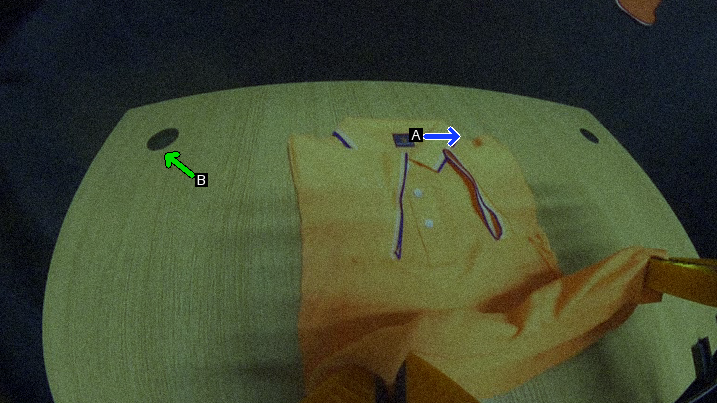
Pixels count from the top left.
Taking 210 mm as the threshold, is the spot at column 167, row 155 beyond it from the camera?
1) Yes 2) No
1
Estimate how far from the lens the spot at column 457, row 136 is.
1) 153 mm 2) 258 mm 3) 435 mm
3
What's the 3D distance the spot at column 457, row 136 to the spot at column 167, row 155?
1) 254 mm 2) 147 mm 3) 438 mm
3
